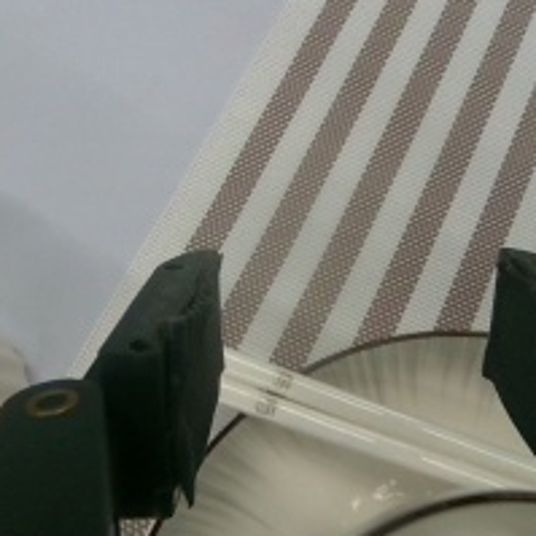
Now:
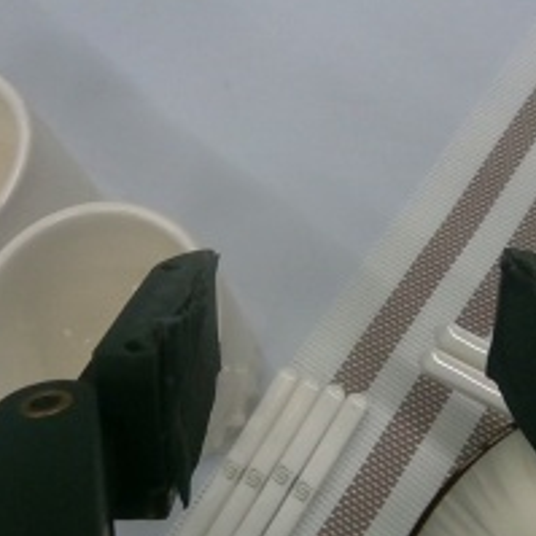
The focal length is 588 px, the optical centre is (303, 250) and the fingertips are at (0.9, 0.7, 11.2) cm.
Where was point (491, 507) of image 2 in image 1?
[244, 489]
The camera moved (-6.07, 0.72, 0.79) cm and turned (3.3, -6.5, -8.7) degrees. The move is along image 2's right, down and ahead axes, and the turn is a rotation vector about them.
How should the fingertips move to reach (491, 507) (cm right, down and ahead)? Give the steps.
Match in image 1: (244, 489)
Lens distortion: small
Corrected for the turn = (244, 489) rotated by (-3.3, 6.5, 8.7) degrees = (271, 520)
Shift in x = 271 - 491 = -220 px
Pixels from centre = 271 - 303 = -32 px
Depth = (focal length × move right - pixels from centre × move ahead) / shift = (588 × (-6.07) - (-32) × 0.79) / (-220) = (-3569.16 - (-25.28)) / (-220) = -3543.88 / (-220) = 16.1 cm
Right of the camera = (x - centre x) × depth / focal length = (491 - 303) × 16.1 / 588 = 5.1 cm
Down from the camera = (y - centre y) × depth / focal length = (507 - 250) × 16.1 / 588 = 7.0 cm
Offset = (right, down, depth) - fingertips = (5.1, 7.0, 16.1) - (0.9, 0.7, 11.2) = (4.2, 6.3, 4.9) cm
Would the fingertips close on that exact spot? no
